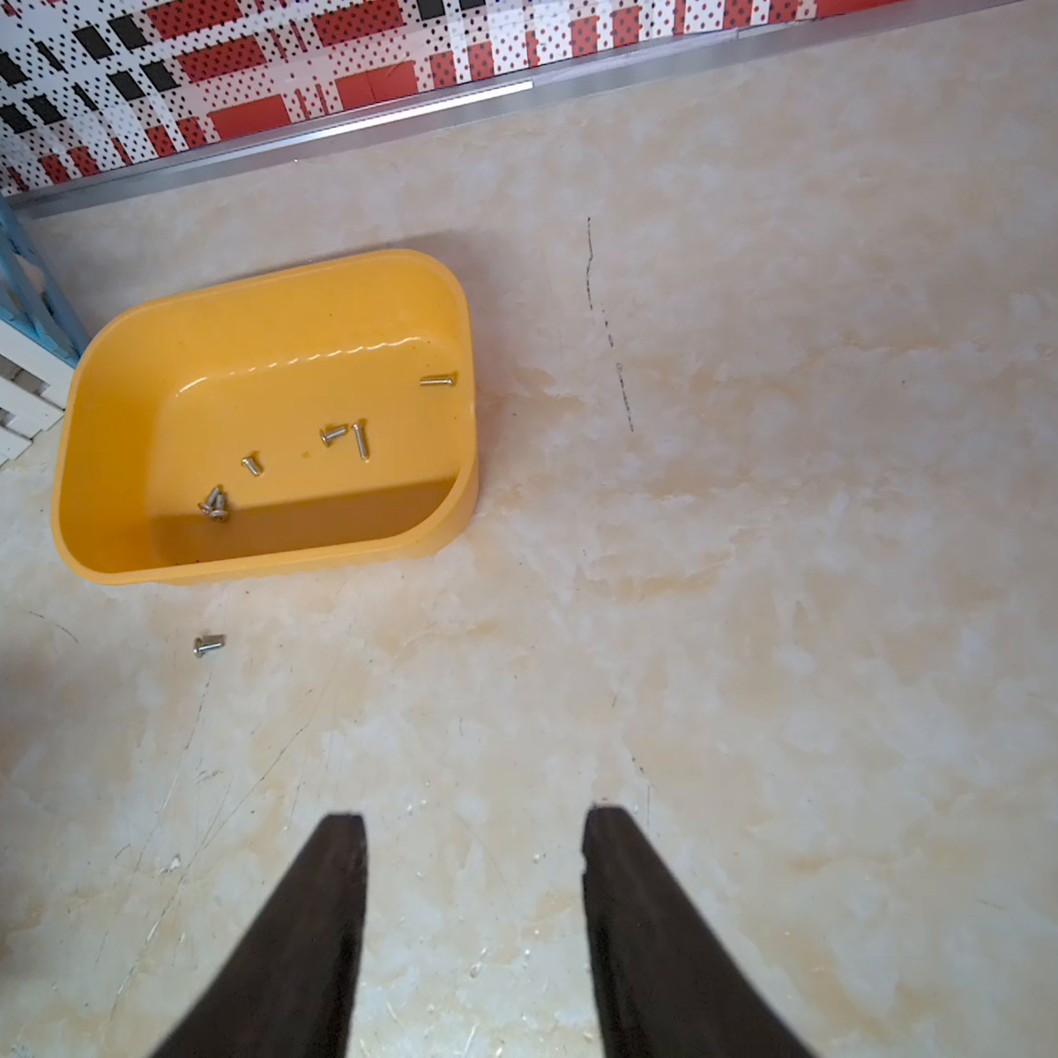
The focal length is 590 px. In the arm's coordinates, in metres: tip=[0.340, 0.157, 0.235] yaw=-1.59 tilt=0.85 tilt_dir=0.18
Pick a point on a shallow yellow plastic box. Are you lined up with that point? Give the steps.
Shallow yellow plastic box: at (114, 367)
Going straight down, the gripper lands at: (562, 798)
Offset right in the image ≈ -0.261 m
Offset up in the image ≈ 0.229 m
Image right, in the arm's axes = (cos(yaw), sin(yaw)) = (cos(-1.59), sin(-1.59)) = (-0.019, -1.000)
Image up, in the arm's axes = (-sin(yaw), cos(yaw)) = (1.000, -0.019)
Move = offset right × image right + offset up × image up = -0.261 × (-0.019, -1.000) + 0.229 × (1.000, -0.019) = (0.234, 0.257) m
New position = tip + move = (0.340, 0.157) + (0.234, 0.257) = (0.574, 0.414) m
Distance to move = √(0.234² + 0.257²) = 0.348 m
Lined up (within 0.02 m)? 0.348 ≥ 0.02, so no
